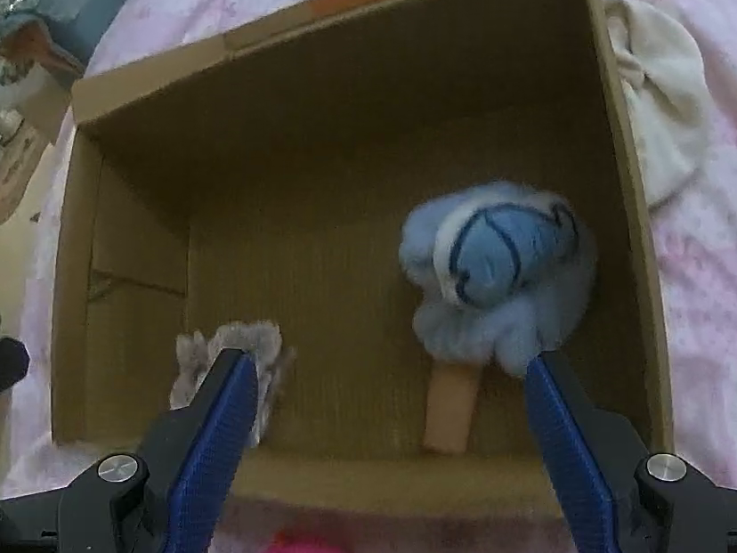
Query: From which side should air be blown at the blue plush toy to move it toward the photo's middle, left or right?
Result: right
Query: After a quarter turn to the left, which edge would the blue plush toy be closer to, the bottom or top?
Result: top
